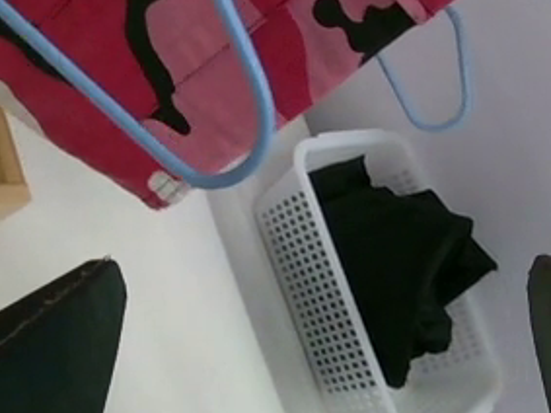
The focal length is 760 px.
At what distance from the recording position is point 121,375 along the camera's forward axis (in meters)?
0.644

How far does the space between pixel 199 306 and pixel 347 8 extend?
46.9cm

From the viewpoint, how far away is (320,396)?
82.3 centimetres

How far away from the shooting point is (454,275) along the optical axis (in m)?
0.873

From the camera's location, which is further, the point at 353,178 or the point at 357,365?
the point at 353,178

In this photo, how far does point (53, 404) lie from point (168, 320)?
59.6 centimetres

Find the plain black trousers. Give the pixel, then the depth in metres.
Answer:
[405, 263], 0.741 metres

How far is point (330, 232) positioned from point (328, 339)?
4.33 inches

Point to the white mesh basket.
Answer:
(304, 273)

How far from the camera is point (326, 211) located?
82.0 cm

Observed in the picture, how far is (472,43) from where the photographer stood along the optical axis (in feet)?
2.951

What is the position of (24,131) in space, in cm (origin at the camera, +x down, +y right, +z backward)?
(-6.4, -21.3, -65.7)

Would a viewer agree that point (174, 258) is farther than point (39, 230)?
Yes

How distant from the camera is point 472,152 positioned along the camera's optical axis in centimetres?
91.9

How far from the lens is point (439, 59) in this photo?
36.48 inches

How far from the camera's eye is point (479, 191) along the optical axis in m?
0.921

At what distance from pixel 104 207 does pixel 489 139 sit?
0.469 m

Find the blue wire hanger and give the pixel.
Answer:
(74, 73)

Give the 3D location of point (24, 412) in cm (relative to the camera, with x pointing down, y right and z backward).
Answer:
(2.7, -3.4, -10.5)

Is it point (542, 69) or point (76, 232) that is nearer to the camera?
point (76, 232)
